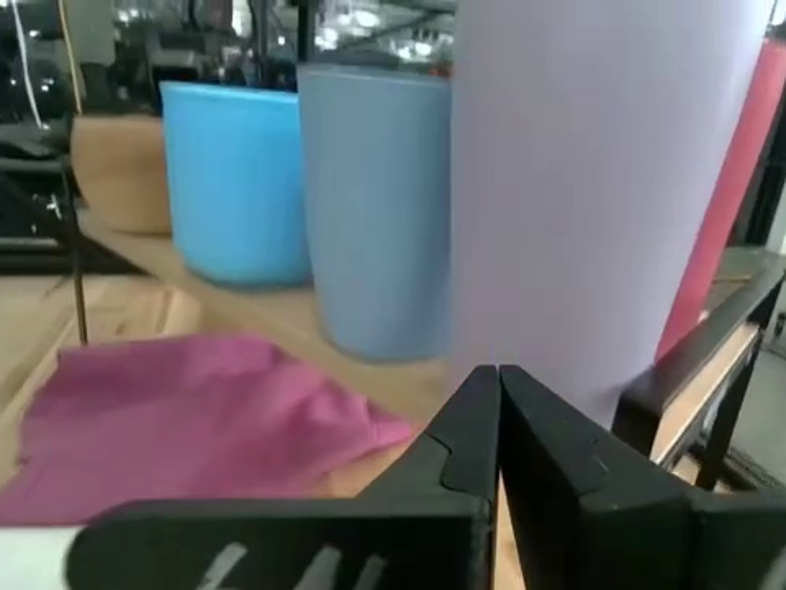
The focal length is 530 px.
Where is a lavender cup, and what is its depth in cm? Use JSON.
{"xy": [590, 181], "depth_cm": 12.7}
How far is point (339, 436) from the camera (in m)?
0.39
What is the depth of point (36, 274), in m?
0.66
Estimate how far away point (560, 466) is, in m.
0.07
